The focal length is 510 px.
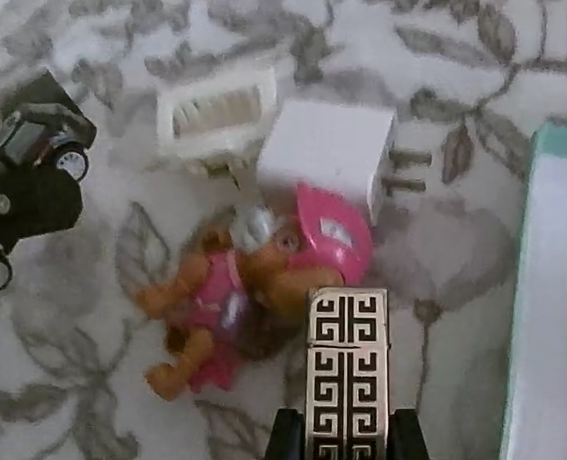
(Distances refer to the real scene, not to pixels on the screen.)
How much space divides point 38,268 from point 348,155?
0.490ft

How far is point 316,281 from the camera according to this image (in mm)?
144

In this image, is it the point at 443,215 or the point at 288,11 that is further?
the point at 288,11

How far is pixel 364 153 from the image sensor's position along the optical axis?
0.551 ft

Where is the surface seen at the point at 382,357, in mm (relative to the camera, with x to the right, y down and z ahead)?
(22, 29, 110)

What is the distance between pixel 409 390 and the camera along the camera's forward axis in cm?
14.8

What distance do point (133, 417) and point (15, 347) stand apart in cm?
7.3

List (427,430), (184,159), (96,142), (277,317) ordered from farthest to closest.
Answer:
1. (96,142)
2. (184,159)
3. (277,317)
4. (427,430)

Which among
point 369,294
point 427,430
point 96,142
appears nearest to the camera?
point 369,294

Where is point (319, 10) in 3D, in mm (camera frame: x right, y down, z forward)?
(17, -120, 256)

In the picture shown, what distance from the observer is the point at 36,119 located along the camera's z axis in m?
0.140

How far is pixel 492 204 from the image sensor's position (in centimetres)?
17.4

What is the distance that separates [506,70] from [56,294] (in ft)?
0.725

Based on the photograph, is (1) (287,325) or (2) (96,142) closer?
(1) (287,325)

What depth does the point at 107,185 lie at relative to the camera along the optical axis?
22.8 centimetres

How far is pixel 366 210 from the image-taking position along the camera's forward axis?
16.7cm

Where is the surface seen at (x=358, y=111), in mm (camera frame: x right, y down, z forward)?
(26, -43, 179)

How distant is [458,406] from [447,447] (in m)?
0.013

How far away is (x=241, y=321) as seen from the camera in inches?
5.89

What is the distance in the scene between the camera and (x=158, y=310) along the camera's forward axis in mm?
160

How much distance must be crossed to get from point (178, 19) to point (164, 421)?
0.767 ft

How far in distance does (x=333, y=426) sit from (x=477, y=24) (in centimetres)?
20.3

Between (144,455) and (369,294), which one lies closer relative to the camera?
(369,294)
